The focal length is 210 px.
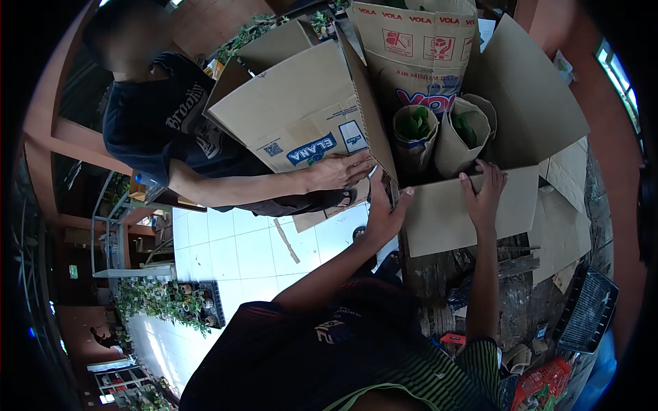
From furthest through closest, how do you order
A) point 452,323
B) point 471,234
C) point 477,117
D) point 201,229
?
point 201,229 → point 452,323 → point 471,234 → point 477,117

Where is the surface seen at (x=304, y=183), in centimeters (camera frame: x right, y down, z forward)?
(-5.7, -6.2, 42.2)

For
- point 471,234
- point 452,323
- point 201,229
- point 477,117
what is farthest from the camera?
point 201,229

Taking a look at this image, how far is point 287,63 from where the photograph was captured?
237 mm

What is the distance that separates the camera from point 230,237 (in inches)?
71.39

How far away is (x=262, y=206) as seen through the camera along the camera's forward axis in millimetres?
881

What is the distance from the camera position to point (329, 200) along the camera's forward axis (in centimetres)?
139.6

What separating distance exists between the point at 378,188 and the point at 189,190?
378 millimetres

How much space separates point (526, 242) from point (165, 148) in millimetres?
1056

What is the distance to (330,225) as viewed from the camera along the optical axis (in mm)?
1518

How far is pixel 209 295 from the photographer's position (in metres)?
1.776

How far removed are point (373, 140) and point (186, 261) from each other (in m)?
2.419

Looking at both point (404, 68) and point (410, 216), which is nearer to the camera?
point (404, 68)

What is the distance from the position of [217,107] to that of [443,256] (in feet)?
2.314

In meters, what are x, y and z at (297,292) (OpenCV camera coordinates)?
(-0.064, 0.147, 0.368)

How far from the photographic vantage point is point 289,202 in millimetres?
1000

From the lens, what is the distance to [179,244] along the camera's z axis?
2032 millimetres

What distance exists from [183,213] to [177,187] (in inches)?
91.93

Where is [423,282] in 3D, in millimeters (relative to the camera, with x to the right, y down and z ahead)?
(297, 221, 608)

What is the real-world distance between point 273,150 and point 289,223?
4.111 ft

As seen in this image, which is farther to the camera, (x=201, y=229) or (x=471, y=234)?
(x=201, y=229)

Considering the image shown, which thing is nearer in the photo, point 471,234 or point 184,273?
point 471,234

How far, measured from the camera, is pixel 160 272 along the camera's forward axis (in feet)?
6.680
